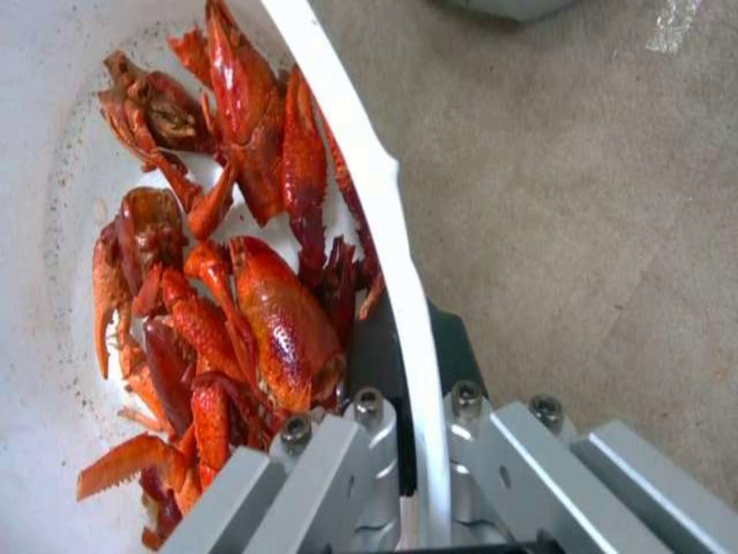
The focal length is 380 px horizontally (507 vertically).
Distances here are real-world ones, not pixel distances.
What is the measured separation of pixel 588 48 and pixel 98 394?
0.755 metres

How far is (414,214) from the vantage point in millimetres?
788

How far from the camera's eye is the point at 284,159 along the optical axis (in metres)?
0.147

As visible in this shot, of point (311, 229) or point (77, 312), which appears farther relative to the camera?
point (77, 312)

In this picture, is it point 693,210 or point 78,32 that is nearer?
point 78,32

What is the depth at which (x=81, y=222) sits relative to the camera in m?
0.191

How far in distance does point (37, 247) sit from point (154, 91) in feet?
0.292

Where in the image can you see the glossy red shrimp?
(254, 309)

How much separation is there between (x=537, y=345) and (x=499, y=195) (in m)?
0.224

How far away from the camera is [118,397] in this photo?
0.660ft

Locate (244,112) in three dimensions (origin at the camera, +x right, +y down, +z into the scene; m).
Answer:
(-0.046, -0.046, 0.140)

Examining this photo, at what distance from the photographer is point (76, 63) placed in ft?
0.538

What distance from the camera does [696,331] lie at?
605 mm

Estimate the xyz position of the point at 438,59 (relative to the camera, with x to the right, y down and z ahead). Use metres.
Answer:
(0.136, -0.320, 0.740)

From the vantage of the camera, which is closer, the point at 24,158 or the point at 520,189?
the point at 24,158

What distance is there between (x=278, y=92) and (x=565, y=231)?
0.652 metres

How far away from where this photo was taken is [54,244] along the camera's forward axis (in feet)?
0.622

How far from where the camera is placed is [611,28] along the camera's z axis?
62.2 cm
